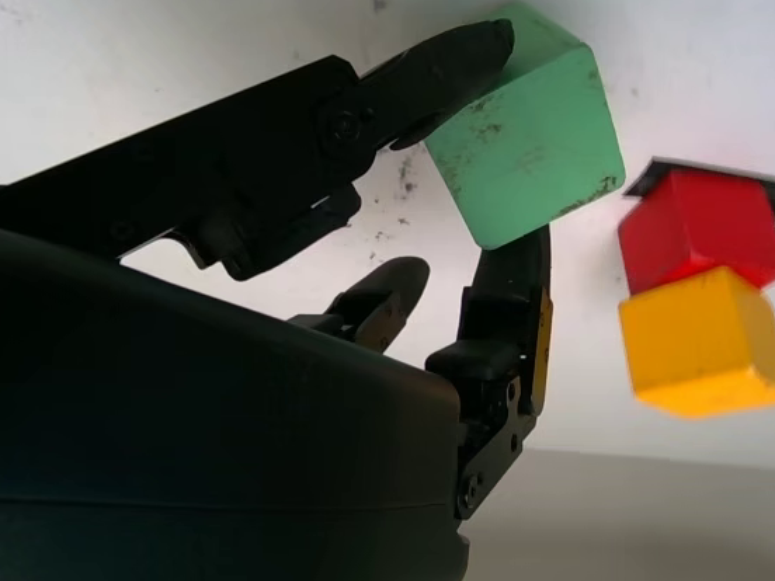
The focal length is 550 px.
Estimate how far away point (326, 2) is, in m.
0.181
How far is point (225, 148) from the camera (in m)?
0.081
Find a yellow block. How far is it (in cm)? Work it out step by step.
Pixel: (704, 343)
Edges: (682, 280), (724, 413)
Apparent size = sqrt((724 - 682)**2 + (413 - 280)**2) = 139 px
Actual size ~ 5.9 cm
Depth = focal length * actual size / apparent size = 550 * 5.9 / 139 = 23.3 cm
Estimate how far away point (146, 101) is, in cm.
22.3
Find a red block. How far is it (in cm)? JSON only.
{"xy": [704, 222], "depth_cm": 23.3}
